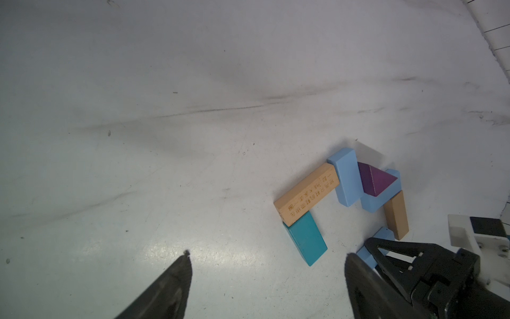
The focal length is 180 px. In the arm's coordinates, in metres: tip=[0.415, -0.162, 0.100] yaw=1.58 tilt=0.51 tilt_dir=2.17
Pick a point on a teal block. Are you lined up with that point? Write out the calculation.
Teal block: pixel (305, 239)
Spot straight below the gripper: (223, 200)
Gap right in the image ≈ 0.084 m
Gap up in the image ≈ -0.051 m
Image right, in the arm's axes = (cos(yaw), sin(yaw)) = (cos(1.58), sin(1.58)) = (-0.009, 1.000)
Image up, in the arm's axes = (-sin(yaw), cos(yaw)) = (-1.000, -0.009)
Move = gap right * image right + gap up * image up = 0.084 * (-0.009, 1.000) + (-0.051) * (-1.000, -0.009) = (0.050, 0.084) m
Target = tip + move = (0.415, -0.162) + (0.050, 0.084) = (0.465, -0.078) m
Length of the move = sqrt(0.050^2 + 0.084^2) = 0.098 m
Lined up (within 0.02 m)? 0.098 >= 0.02, so no
